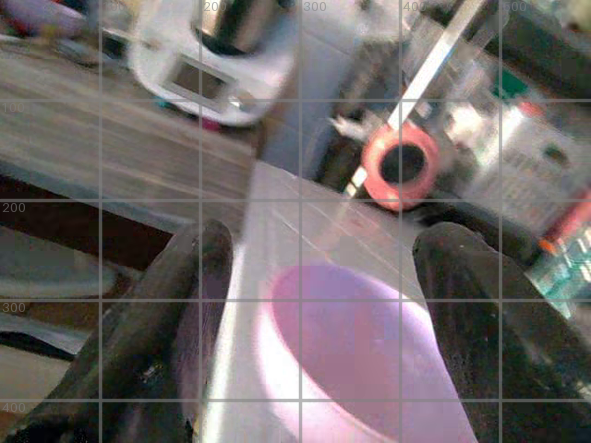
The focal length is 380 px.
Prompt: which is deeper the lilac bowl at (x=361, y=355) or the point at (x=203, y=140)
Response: the point at (x=203, y=140)

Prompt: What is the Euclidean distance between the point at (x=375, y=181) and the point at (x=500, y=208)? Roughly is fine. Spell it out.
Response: eleven inches

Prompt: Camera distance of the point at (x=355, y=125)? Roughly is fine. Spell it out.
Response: thirty-one inches

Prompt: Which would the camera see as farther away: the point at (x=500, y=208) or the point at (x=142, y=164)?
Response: the point at (x=500, y=208)

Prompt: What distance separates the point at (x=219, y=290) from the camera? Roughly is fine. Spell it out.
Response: three inches

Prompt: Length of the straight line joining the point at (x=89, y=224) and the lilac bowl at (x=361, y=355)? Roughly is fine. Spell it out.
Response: twelve inches

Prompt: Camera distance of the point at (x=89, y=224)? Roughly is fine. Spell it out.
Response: fifteen inches

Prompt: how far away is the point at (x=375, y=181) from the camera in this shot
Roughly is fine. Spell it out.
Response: twenty-six inches

